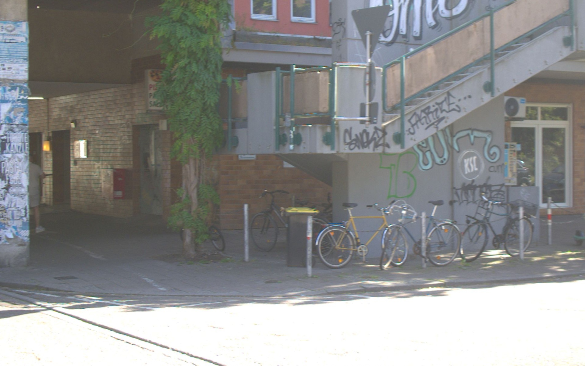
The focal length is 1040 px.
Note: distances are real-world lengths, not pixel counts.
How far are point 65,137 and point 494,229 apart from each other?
16713 mm

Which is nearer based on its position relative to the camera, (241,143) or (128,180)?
(241,143)

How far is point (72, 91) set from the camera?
27155 millimetres

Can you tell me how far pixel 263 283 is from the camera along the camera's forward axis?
15019 mm

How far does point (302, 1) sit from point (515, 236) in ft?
42.6

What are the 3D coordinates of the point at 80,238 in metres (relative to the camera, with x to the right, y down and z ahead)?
(-4.30, 1.20, 21.42)

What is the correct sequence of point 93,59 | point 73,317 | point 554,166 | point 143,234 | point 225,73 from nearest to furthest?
point 73,317 < point 225,73 < point 143,234 < point 93,59 < point 554,166

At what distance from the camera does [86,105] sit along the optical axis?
93.6ft

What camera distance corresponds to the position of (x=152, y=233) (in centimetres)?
2173

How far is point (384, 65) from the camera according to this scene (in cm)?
1766

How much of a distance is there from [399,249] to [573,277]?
2.69 m

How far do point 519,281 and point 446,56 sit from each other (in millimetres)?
3725

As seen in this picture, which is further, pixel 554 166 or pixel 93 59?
pixel 554 166

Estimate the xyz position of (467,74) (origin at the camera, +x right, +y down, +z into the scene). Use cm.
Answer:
(285, -168, 1686)

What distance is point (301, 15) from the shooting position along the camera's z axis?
94.3 feet

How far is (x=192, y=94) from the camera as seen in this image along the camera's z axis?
17122 millimetres

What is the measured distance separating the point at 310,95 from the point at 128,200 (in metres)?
11.2

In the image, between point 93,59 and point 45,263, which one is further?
point 93,59

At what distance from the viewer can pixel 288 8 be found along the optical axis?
28.4 metres

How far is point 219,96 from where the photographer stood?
17.1 metres

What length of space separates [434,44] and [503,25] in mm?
1486

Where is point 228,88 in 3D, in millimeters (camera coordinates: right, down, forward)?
(-1038, -1493, 17309)

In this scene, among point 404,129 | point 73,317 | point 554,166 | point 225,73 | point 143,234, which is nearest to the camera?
point 73,317
